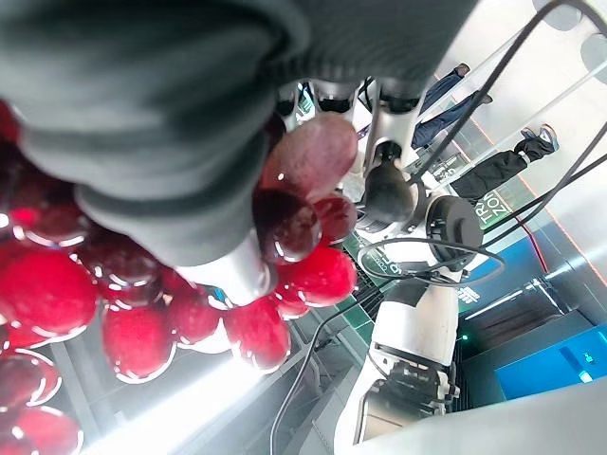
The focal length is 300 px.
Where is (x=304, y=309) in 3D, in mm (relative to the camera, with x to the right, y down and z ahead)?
(7, 29, 127)

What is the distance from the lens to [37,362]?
96mm

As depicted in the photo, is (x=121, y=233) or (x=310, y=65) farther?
(x=121, y=233)

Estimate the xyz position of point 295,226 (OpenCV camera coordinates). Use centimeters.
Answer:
(0.2, -0.5, 9.2)

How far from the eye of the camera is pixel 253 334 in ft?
0.37

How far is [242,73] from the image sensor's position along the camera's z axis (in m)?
0.05

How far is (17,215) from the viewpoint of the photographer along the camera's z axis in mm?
79

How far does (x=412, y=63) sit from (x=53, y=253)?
110 mm

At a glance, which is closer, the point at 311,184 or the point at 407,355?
the point at 311,184

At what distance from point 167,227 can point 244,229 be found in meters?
0.02

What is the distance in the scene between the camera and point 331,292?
0.397 feet

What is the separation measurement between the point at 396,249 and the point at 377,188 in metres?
0.10

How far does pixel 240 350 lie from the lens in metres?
0.11

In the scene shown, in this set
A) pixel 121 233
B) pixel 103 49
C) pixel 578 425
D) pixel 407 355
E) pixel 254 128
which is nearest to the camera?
pixel 103 49

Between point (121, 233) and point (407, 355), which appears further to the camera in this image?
point (407, 355)

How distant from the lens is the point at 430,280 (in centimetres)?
33.6

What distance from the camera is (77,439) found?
0.10 m

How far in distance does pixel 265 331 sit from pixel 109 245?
0.06 metres

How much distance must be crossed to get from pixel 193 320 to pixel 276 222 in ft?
0.17

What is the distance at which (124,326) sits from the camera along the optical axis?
106mm

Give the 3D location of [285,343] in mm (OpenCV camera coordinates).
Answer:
(-1, 42, 121)

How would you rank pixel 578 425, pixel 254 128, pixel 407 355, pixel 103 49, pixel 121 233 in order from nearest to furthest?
pixel 103 49 → pixel 254 128 → pixel 121 233 → pixel 578 425 → pixel 407 355

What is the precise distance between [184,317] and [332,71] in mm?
92
